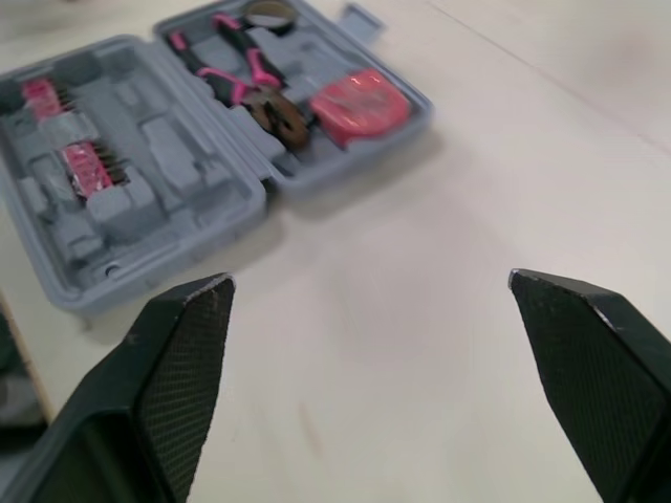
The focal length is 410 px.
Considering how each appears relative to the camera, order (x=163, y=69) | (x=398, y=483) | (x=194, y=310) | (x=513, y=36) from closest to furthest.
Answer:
1. (x=194, y=310)
2. (x=398, y=483)
3. (x=163, y=69)
4. (x=513, y=36)

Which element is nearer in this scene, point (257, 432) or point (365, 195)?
point (257, 432)

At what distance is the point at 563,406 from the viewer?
7.9 centimetres

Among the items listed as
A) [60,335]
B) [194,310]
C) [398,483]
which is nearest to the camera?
[194,310]

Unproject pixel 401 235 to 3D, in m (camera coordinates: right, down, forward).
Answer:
(0.036, -0.011, 0.238)

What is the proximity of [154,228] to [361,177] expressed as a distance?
125mm

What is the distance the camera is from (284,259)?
0.750ft

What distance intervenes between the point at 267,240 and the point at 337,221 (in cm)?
4.2

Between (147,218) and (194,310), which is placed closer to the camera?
(194,310)

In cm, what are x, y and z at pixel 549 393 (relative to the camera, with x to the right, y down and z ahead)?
(4.4, 2.9, 8.4)

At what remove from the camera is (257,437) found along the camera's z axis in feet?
0.599

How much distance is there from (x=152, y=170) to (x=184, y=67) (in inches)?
3.72

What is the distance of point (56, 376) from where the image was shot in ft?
0.630

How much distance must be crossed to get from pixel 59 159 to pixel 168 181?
0.072 meters

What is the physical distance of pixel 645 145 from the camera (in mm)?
282

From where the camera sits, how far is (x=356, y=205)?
0.814 feet

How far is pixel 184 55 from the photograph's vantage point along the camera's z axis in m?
0.302

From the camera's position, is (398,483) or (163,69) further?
(163,69)

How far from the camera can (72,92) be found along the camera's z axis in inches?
11.25

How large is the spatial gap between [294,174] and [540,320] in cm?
19.1

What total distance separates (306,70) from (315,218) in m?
0.126

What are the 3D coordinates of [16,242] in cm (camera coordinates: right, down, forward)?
(-18.3, -0.7, 23.1)

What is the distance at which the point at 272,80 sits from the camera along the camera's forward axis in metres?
0.281
